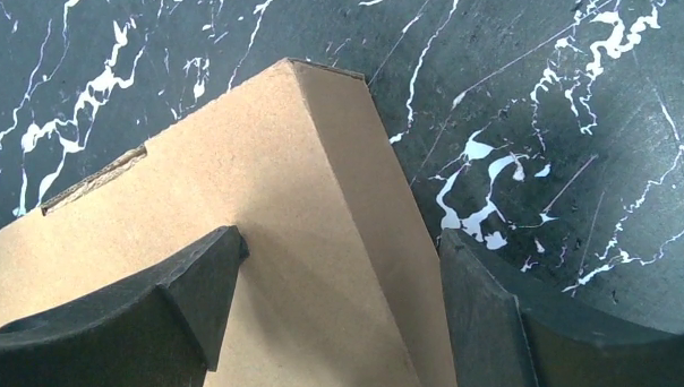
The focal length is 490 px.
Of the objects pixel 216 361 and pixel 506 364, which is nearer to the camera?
pixel 506 364

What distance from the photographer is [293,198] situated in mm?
144

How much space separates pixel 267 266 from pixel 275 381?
3.7 centimetres

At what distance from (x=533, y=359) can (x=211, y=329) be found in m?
0.080

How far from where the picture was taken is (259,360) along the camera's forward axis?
0.517 ft

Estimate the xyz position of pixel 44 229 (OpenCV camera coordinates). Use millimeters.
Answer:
(-114, 14, 192)

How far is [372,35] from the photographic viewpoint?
189 millimetres

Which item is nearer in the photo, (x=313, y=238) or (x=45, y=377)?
(x=45, y=377)

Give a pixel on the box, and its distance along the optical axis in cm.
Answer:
(255, 164), 14.8 cm

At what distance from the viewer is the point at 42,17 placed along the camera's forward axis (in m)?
0.273

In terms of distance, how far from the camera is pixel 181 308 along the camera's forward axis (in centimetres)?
10.2

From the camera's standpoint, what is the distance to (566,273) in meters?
0.169

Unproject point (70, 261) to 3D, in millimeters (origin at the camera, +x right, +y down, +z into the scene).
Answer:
(-102, 26, 189)

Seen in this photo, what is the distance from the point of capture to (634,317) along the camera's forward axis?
0.529ft

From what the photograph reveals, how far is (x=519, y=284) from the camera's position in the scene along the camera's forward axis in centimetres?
9.4

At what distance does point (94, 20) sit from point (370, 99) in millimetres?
163

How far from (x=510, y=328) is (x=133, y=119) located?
0.739 feet

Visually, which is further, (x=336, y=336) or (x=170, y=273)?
(x=336, y=336)
